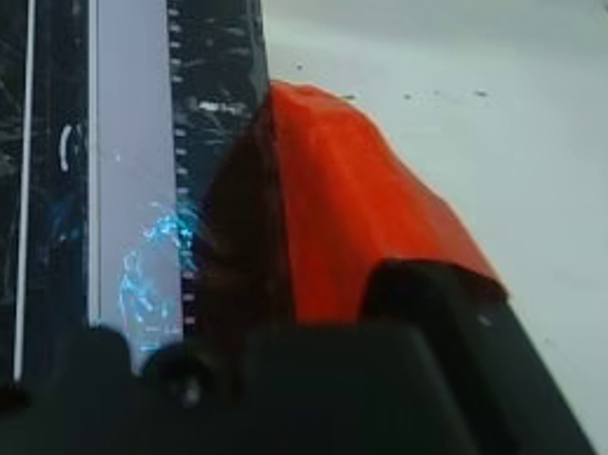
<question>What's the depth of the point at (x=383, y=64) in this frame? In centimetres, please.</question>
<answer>Roughly 25.6 cm from the viewpoint.</answer>
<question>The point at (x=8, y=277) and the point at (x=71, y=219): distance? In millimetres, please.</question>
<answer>About 13 mm apart.</answer>
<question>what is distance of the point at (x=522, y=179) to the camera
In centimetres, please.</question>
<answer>24.2 cm, roughly.</answer>
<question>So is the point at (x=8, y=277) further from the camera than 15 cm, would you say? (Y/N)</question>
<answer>N</answer>
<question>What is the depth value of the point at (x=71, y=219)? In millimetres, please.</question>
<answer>Looks like 99 mm.</answer>
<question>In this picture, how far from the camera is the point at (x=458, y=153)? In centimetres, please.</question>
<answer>24.1 cm or so.</answer>
